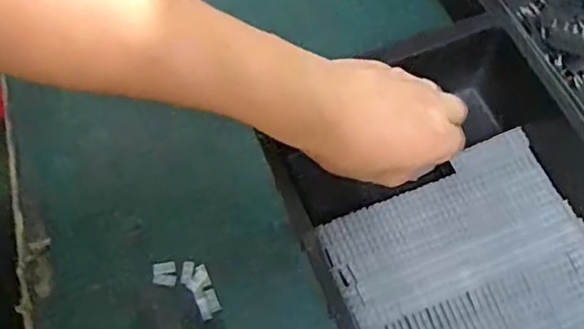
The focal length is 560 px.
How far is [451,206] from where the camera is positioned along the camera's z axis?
1.299ft

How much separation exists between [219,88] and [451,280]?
201mm

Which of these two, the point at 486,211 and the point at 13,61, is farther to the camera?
the point at 486,211

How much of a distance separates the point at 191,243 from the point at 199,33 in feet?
0.597

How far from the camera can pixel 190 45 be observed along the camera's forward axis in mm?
298

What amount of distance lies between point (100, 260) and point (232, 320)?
0.116 m

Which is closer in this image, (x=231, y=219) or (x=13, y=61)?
(x=13, y=61)

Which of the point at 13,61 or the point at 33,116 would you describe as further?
the point at 33,116

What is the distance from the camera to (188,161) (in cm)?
45.5

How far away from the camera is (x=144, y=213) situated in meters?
0.441

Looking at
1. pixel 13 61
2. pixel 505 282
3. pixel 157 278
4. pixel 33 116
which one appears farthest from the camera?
pixel 33 116

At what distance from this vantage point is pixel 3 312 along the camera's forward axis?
578 millimetres

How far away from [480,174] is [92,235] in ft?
0.982

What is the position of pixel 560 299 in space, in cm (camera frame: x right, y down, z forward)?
(17.6, 8.8, 36.3)

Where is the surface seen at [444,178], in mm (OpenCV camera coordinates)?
(112, 10, 406)

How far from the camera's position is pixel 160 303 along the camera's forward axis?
1.340 ft

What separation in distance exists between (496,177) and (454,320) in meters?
0.108

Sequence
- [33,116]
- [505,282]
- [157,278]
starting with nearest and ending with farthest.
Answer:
[505,282] → [157,278] → [33,116]

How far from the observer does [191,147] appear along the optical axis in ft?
1.502

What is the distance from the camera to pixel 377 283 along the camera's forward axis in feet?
1.234

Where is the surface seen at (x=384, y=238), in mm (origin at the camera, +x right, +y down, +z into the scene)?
(65, 52, 391)

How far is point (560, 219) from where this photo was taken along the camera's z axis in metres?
0.383

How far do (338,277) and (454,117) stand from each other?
131mm
